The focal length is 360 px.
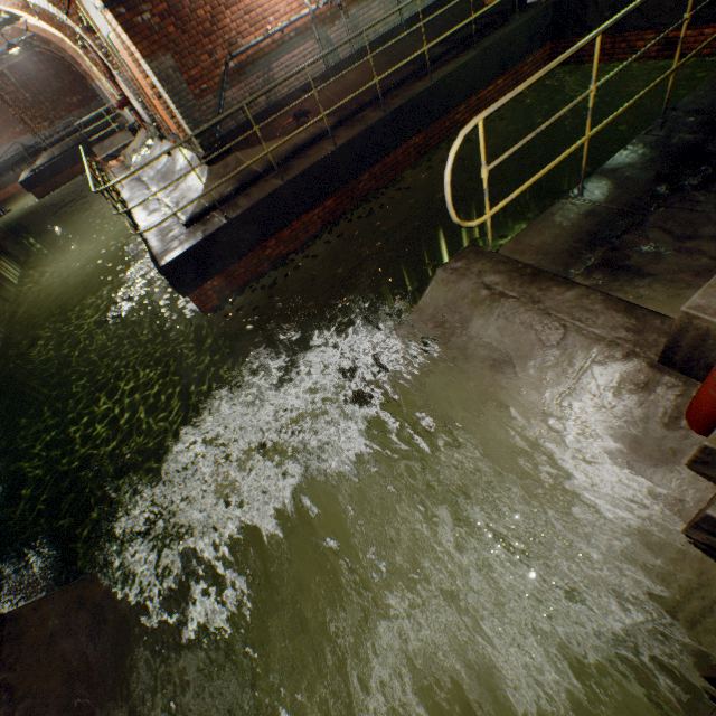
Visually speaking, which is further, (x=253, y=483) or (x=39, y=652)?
(x=253, y=483)

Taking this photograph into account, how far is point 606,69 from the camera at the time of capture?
299 inches

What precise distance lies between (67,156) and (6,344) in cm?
1300

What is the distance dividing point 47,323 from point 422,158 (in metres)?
22.2

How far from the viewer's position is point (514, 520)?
2125 mm

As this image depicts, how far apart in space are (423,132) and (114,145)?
17.5m

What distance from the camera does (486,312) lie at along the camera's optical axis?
9.24 ft

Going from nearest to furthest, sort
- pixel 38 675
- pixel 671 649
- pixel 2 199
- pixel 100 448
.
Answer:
pixel 671 649 → pixel 38 675 → pixel 100 448 → pixel 2 199

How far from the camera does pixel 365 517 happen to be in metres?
2.68

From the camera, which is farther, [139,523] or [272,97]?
[139,523]

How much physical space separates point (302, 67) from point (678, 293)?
6376 mm

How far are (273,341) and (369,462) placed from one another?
19.0 feet

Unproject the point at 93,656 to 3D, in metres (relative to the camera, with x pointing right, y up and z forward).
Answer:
(-1.75, -1.97, 2.37)

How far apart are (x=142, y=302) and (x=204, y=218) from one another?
13.3 metres

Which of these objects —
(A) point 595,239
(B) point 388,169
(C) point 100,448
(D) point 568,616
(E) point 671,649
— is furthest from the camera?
(C) point 100,448

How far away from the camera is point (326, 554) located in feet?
8.57

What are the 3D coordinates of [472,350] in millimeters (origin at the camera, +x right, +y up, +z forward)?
(899, 57, 2807)

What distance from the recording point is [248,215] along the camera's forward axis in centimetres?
654

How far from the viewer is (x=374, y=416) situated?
10.5 ft

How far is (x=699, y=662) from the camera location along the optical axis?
1556 mm

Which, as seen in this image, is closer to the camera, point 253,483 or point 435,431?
point 435,431

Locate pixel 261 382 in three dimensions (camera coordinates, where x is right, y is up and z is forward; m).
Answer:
(-2.75, -0.68, 10.19)

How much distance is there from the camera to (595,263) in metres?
2.86
